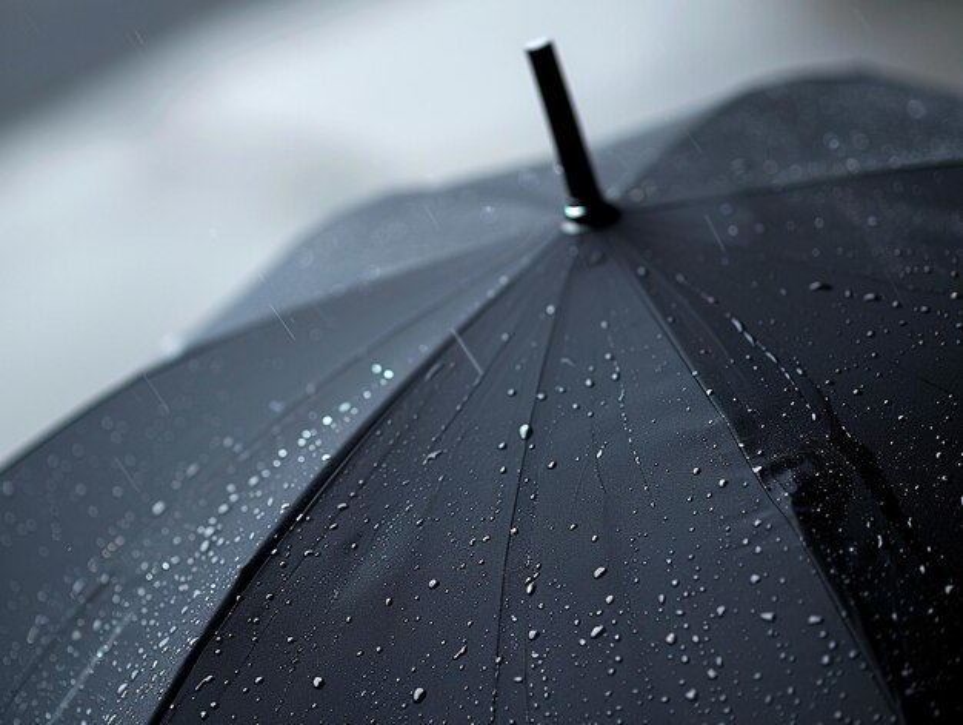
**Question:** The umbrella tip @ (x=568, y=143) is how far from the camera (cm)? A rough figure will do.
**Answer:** 57 cm.

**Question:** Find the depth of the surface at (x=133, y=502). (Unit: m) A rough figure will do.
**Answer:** Looks like 0.59 m.

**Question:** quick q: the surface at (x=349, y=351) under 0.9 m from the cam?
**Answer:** yes

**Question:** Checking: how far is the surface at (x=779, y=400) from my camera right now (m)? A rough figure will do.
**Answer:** Approximately 0.50 m.

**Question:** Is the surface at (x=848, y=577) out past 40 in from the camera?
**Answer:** no

